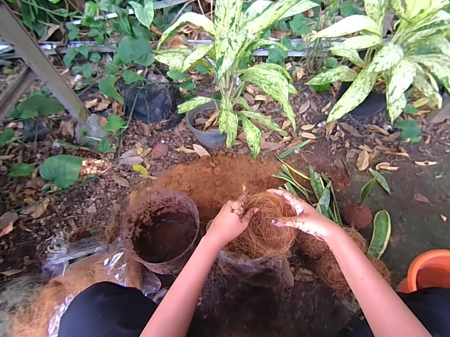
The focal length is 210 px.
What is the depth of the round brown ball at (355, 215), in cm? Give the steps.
Endpoints: (342, 215), (372, 215)
Actual span ≈ 12.0 cm
Span in pixels = 372 - 342 = 30 px
Distance = focal length * actual span / span in pixels = 210 * 12.0 / 30 = 84.0 cm
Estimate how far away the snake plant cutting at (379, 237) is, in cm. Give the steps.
Endpoints: (384, 209), (376, 258)
Actual span ≈ 19.1 cm
Span in pixels = sqrt((384 - 376)^2 + (258 - 209)^2) = 50 px
Distance = focal length * actual span / span in pixels = 210 * 19.1 / 50 = 80.2 cm
